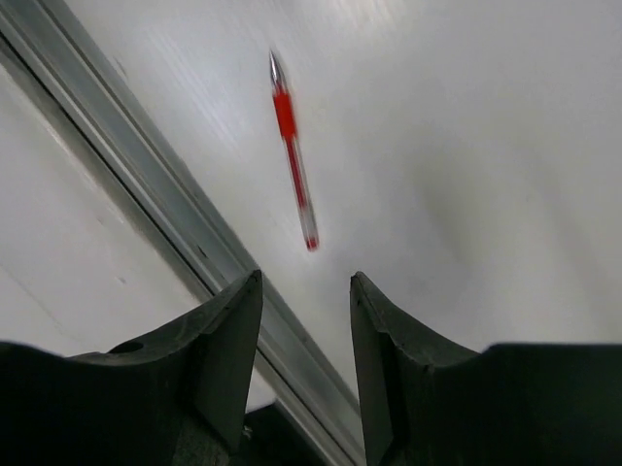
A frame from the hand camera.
depth at the point at <180, 48>	24.5 cm
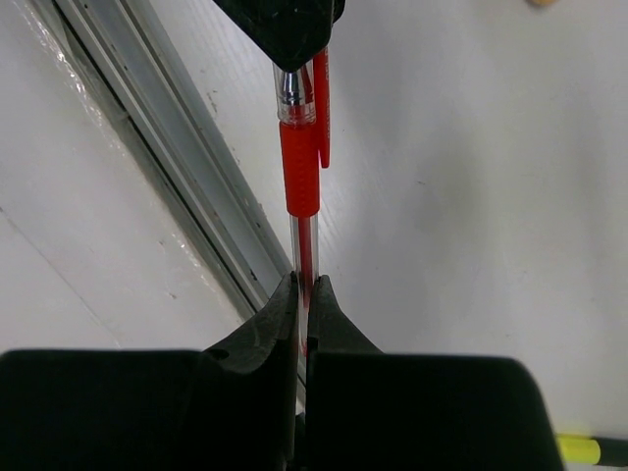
depth at the point at <115, 211>	29.1 cm
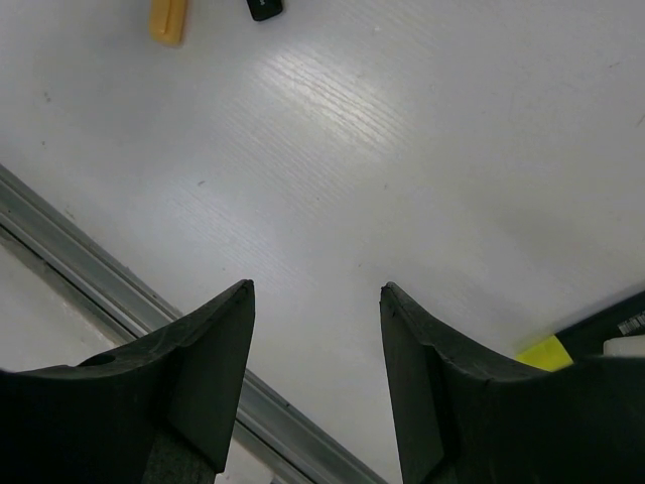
depth at the point at <471, 265>	28.6 cm
